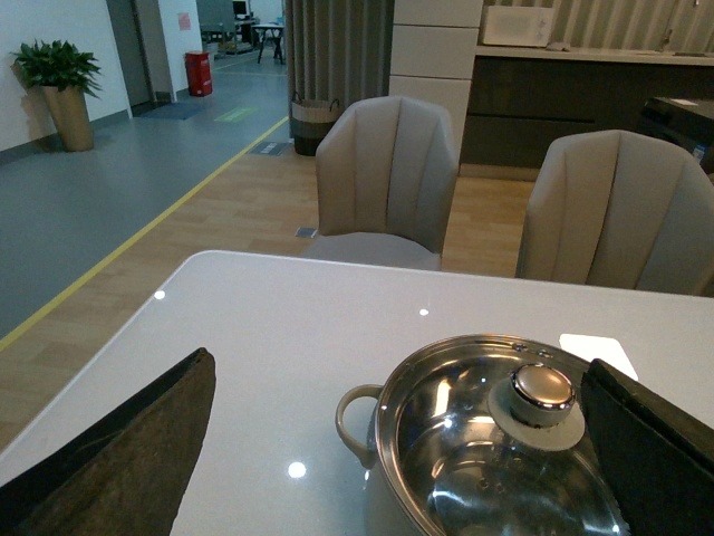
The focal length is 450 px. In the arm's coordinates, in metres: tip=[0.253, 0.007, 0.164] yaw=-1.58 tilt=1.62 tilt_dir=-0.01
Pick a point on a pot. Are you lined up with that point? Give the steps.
Pot: pixel (418, 430)
Spot straight below the gripper: below the image
Offset right in the image: about 0.056 m
Offset up in the image: about 0.223 m
Image right, in the arm's axes = (cos(yaw), sin(yaw)) = (cos(-1.58), sin(-1.58)) = (-0.009, -1.000)
Image up, in the arm's axes = (-sin(yaw), cos(yaw)) = (1.000, -0.009)
Move = offset right * image right + offset up * image up = 0.056 * (-0.009, -1.000) + 0.223 * (1.000, -0.009) = (0.222, -0.058) m
New position = tip + move = (0.253, 0.007) + (0.222, -0.058) = (0.475, -0.051) m
Distance to move = sqrt(0.222^2 + (-0.058)^2) = 0.229 m
Lined up (within 0.02 m)? 0.229 >= 0.02, so no
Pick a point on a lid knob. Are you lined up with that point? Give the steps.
Lid knob: pixel (542, 392)
Spot straight below the gripper: below the image
Offset right in the image: about 0.135 m
Offset up in the image: about 0.175 m
Image right, in the arm's axes = (cos(yaw), sin(yaw)) = (cos(-1.58), sin(-1.58)) = (-0.009, -1.000)
Image up, in the arm's axes = (-sin(yaw), cos(yaw)) = (1.000, -0.009)
Move = offset right * image right + offset up * image up = 0.135 * (-0.009, -1.000) + 0.175 * (1.000, -0.009) = (0.174, -0.137) m
New position = tip + move = (0.253, 0.007) + (0.174, -0.137) = (0.427, -0.130) m
Distance to move = sqrt(0.174^2 + (-0.137)^2) = 0.221 m
Lined up (within 0.02 m)? 0.221 >= 0.02, so no
